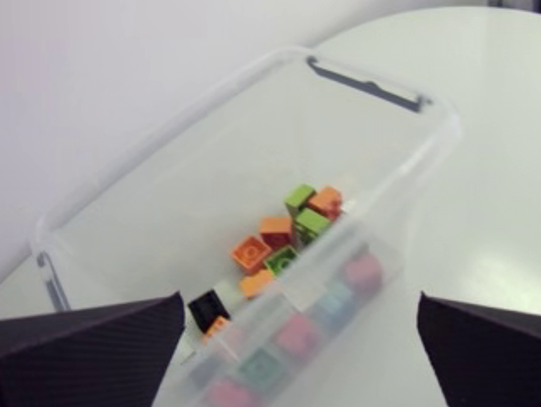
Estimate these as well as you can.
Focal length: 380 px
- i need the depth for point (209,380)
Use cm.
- 16.1 cm.
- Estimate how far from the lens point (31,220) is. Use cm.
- 49.3 cm.
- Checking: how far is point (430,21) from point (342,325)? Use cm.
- 67.6 cm.
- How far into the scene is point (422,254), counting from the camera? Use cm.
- 35.9 cm.
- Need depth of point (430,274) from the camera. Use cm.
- 34.1 cm.
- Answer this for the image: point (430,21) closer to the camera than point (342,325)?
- No.
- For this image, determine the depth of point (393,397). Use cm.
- 27.7 cm.
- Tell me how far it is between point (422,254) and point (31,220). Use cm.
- 52.9 cm.
